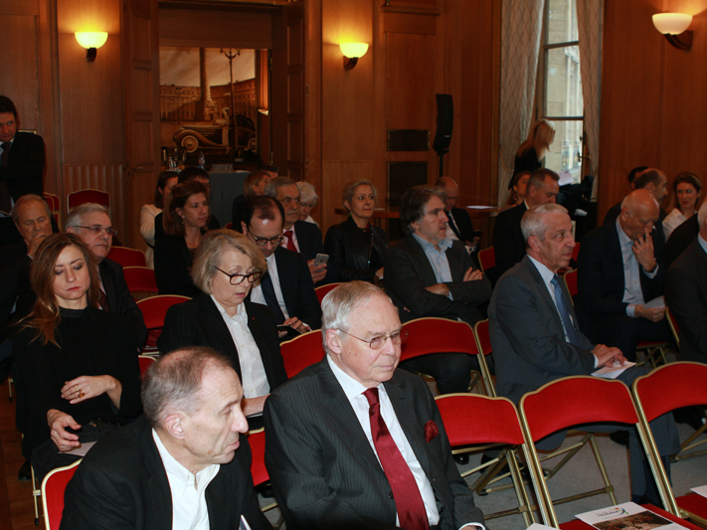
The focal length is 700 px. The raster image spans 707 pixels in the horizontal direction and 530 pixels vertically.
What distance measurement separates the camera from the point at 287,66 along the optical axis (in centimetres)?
973

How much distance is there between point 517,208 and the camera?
18.6 ft

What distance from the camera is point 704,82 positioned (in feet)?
21.4

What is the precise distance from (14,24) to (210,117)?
7.63m

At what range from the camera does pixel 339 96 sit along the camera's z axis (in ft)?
30.9

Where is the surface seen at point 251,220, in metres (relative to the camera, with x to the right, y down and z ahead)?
(-0.56, -0.25, 3.81)

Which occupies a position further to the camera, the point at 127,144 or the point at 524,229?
the point at 127,144

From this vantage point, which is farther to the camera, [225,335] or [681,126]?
[681,126]

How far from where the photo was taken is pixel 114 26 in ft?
26.6

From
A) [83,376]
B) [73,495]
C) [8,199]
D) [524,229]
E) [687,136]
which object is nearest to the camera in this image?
[73,495]

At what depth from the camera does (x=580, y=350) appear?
129 inches

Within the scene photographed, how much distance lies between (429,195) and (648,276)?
65.6 inches

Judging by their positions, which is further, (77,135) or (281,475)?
(77,135)

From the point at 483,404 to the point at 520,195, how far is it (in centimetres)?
433

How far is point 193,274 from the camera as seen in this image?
9.94 ft

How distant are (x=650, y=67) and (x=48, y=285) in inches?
255

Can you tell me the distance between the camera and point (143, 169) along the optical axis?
28.5 ft

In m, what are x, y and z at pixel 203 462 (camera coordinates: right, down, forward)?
(-0.40, 0.53, 1.84)

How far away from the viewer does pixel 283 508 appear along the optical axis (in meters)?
2.09

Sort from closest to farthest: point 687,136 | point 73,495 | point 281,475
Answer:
point 73,495, point 281,475, point 687,136

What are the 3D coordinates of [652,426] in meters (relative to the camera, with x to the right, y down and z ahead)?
(1.29, 0.70, 3.02)

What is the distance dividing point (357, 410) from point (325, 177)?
24.6 ft

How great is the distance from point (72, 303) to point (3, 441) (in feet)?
5.96
